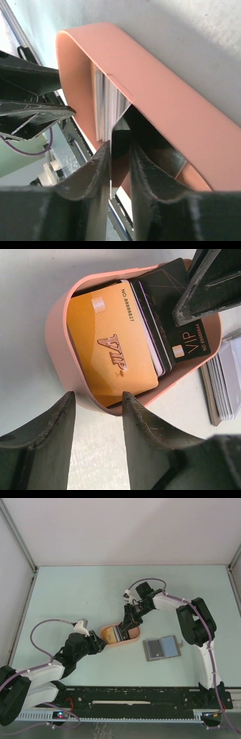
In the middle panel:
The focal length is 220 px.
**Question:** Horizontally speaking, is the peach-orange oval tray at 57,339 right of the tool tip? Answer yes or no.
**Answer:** no

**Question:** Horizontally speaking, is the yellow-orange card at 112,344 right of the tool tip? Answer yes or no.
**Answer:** yes

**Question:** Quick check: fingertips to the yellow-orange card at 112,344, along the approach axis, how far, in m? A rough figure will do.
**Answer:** 0.03 m

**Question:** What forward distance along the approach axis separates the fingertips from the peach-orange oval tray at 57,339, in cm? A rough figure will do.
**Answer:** 2 cm

